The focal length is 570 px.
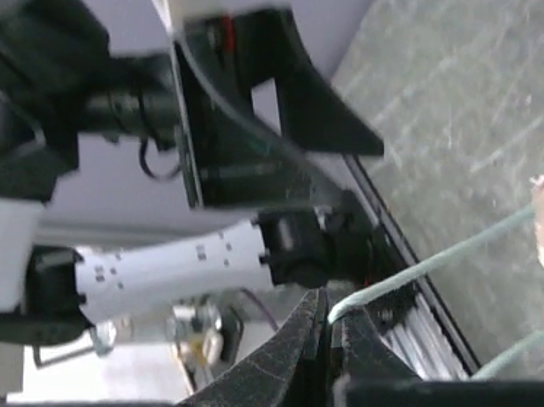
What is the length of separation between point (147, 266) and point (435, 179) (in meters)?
0.32

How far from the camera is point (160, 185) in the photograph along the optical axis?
929 millimetres

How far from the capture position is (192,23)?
12.65 inches

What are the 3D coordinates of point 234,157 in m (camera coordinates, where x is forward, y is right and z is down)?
(0.327, -0.020, -0.025)

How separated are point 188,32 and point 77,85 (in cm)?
10.3

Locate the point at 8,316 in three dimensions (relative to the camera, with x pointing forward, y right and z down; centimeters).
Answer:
(56.9, -24.4, 10.6)

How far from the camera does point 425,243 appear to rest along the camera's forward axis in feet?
2.04

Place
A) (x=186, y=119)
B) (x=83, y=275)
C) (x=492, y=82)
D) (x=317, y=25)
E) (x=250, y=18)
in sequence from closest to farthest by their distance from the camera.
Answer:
(x=186, y=119) < (x=250, y=18) < (x=492, y=82) < (x=83, y=275) < (x=317, y=25)

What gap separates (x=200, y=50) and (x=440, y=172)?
379 mm

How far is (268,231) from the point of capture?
2.051 feet

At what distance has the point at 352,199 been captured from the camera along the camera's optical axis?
2.429 ft

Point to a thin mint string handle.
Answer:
[450,255]

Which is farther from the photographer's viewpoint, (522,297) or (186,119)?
(522,297)

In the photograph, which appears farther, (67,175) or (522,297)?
(522,297)

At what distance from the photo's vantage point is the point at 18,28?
330 mm

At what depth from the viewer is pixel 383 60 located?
725mm

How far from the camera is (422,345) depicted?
1.985 ft

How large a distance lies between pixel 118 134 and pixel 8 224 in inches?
5.11
